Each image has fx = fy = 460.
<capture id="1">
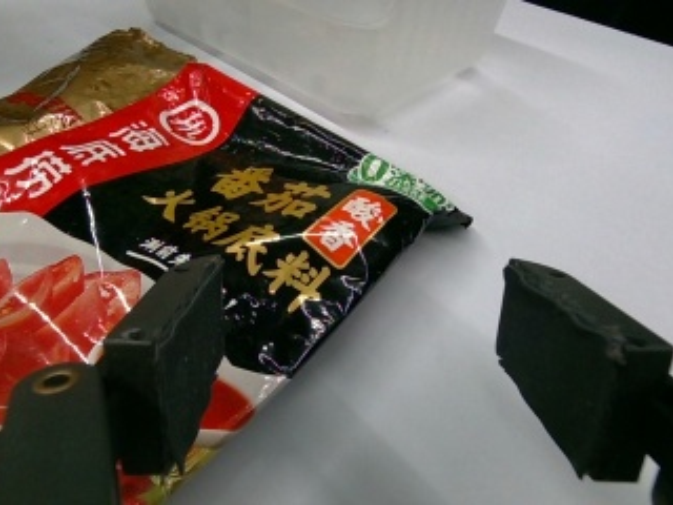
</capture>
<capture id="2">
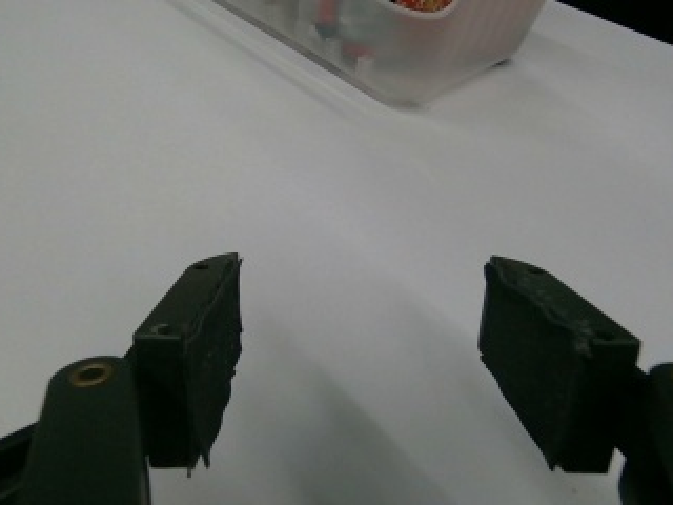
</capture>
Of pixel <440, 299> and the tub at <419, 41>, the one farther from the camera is the tub at <419, 41>.
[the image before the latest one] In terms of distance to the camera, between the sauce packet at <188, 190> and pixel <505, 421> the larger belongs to the sauce packet at <188, 190>.
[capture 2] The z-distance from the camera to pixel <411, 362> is 14.6 centimeters.
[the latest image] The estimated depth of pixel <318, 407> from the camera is 13.3 centimeters.
